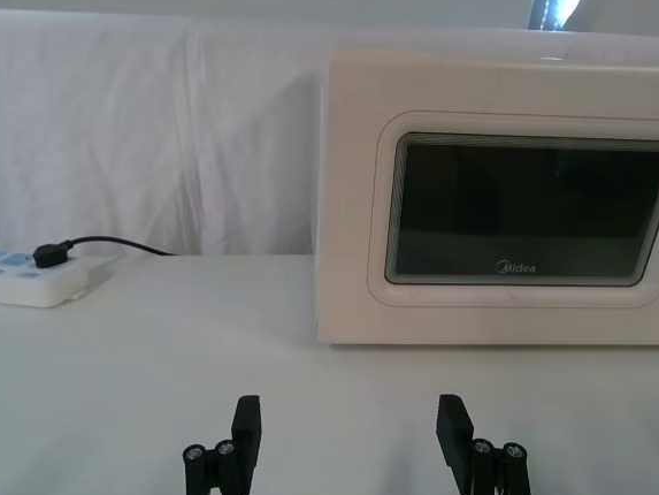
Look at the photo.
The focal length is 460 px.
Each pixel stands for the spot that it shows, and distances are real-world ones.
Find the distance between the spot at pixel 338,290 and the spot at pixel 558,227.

19.0 centimetres.

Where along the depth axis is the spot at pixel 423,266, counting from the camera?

38.3 centimetres.

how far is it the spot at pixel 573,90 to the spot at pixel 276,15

61.7 centimetres.

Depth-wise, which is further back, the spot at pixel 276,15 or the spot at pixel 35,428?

The spot at pixel 276,15.

